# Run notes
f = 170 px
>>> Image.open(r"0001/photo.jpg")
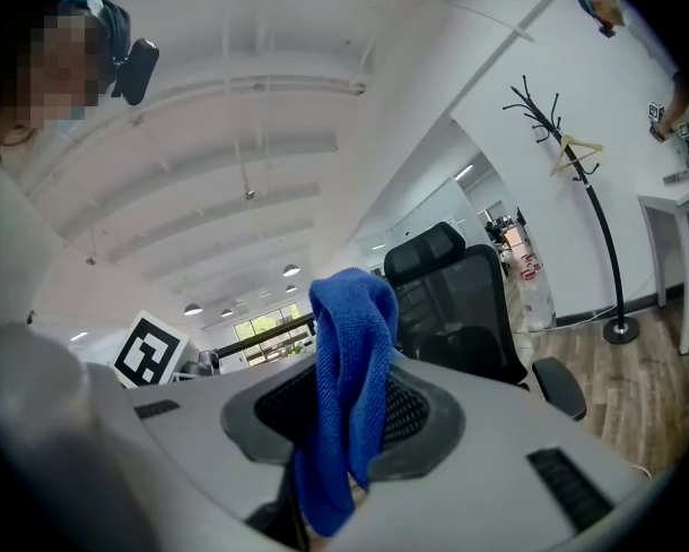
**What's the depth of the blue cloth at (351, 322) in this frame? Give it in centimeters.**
7 cm.

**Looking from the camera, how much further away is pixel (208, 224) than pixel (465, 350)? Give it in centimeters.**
261 cm.

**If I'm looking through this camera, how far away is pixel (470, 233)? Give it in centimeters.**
304 cm.

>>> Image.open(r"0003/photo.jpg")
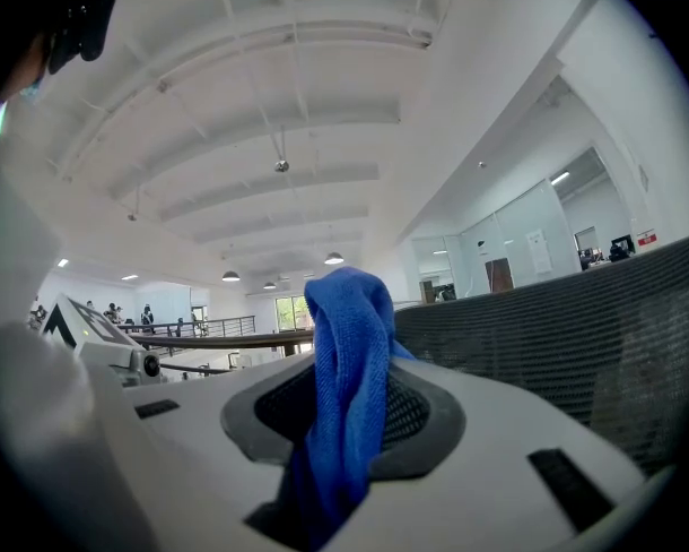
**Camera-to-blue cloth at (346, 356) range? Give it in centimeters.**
7 cm.

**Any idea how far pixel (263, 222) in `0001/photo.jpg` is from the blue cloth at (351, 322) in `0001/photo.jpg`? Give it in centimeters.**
467 cm.

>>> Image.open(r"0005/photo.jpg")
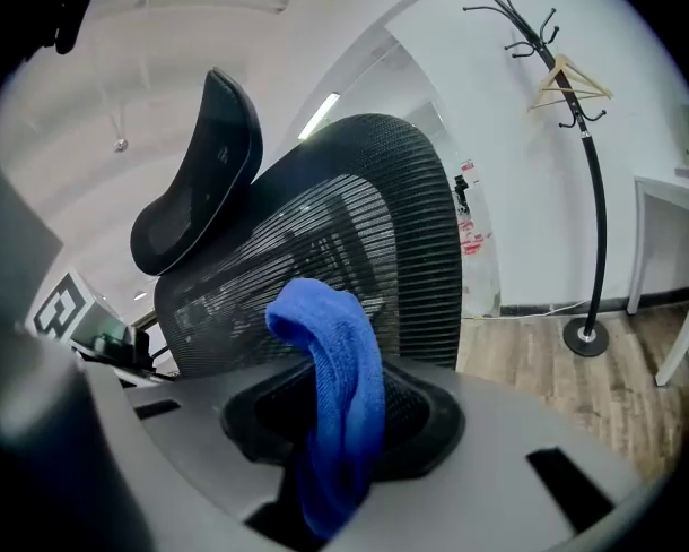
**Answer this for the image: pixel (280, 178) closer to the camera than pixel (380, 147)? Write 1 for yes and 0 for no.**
0

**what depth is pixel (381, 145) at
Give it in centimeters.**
9 cm.

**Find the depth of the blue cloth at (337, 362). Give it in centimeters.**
8 cm.

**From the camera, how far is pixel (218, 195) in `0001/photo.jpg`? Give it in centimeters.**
272 cm.

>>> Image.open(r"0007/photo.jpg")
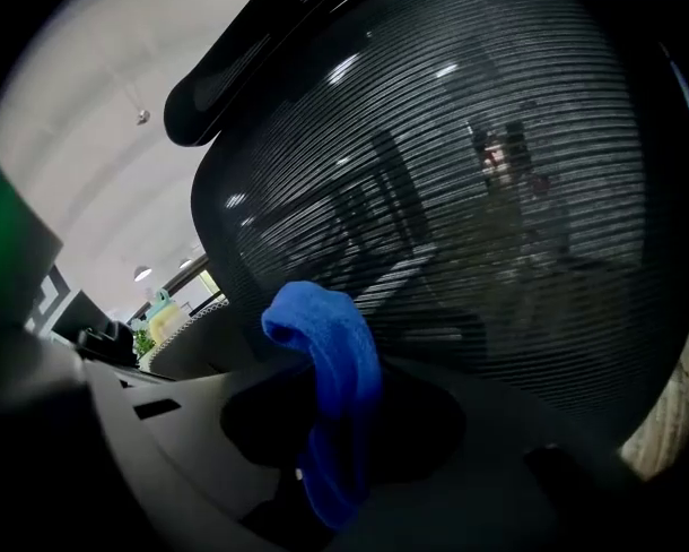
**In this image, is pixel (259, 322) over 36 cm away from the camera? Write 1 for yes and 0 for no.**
0

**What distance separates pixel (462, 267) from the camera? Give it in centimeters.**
9 cm.

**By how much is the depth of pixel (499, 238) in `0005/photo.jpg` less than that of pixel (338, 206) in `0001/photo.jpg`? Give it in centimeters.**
278 cm.

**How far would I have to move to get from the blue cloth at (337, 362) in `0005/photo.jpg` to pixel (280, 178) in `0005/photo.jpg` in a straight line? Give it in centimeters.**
14 cm.

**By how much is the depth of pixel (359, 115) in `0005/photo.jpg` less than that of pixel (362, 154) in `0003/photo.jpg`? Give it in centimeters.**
262 cm.

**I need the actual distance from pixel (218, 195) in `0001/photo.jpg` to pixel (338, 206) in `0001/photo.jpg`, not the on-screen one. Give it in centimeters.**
249 cm.

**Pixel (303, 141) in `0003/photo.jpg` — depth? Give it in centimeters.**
225 cm.

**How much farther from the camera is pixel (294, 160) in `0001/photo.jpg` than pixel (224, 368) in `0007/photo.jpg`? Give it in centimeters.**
244 cm.

